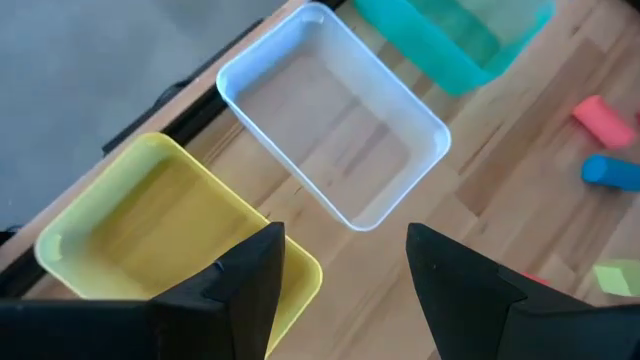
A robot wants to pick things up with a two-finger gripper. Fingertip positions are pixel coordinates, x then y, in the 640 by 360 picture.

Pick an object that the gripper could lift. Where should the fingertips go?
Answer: [[286, 286], [326, 293]]

